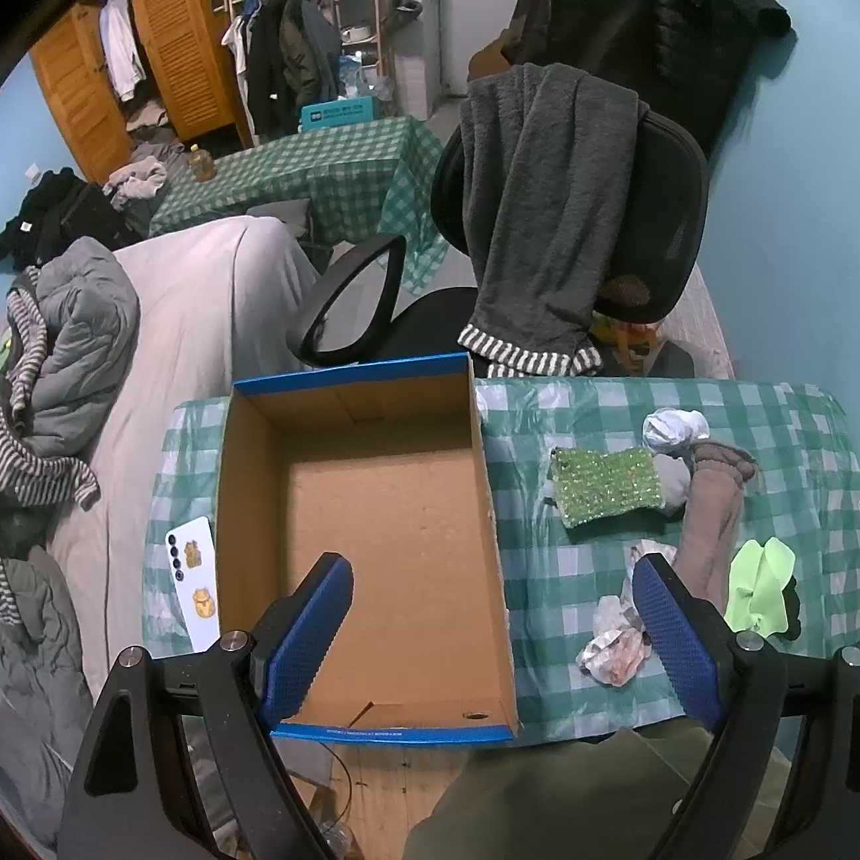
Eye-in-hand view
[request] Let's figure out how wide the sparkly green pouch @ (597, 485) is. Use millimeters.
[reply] 64 mm.
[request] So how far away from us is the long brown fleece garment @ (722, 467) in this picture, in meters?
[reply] 0.356 m.
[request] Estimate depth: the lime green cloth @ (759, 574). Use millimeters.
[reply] 357 mm.
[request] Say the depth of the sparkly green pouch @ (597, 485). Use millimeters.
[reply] 384 mm.
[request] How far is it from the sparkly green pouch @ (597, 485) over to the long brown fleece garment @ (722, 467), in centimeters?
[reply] 13.0 cm.
